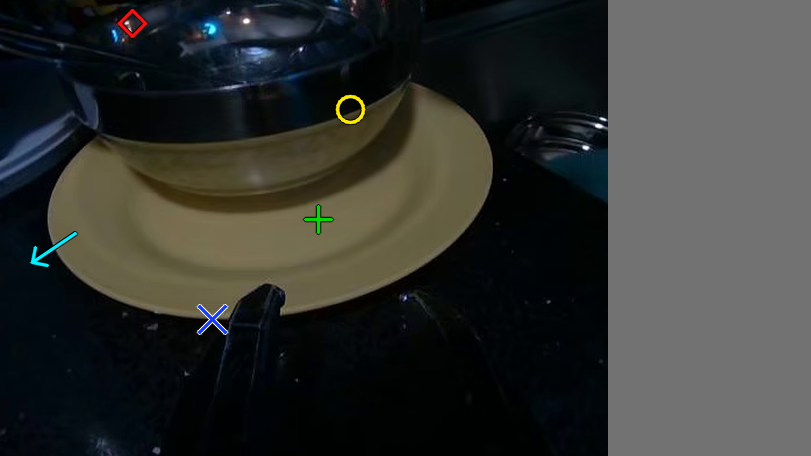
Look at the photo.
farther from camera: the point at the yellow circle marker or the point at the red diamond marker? point at the red diamond marker
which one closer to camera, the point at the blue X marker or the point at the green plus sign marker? point at the blue X marker
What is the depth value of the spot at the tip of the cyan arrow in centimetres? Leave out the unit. 22.3
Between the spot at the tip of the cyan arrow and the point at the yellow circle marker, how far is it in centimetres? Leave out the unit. 16.3
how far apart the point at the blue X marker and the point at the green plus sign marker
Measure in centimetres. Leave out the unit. 6.8
